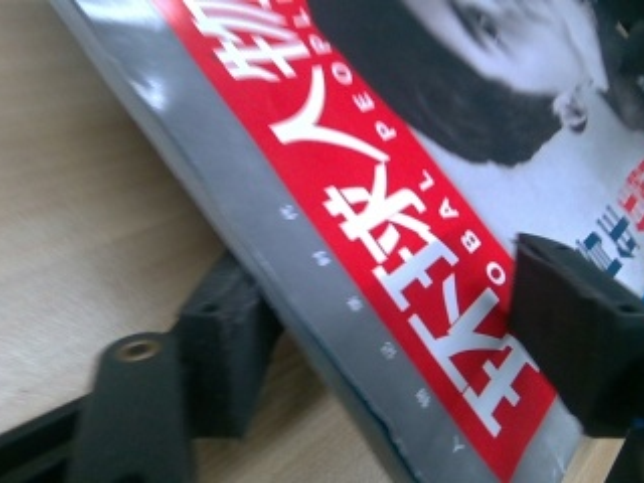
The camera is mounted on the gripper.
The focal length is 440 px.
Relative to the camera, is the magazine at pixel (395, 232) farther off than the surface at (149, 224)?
no
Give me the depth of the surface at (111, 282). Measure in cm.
13 cm
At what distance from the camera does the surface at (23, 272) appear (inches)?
5 in
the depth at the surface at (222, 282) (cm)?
8 cm
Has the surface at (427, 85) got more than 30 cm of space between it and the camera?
no
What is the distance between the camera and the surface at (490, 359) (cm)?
9 cm
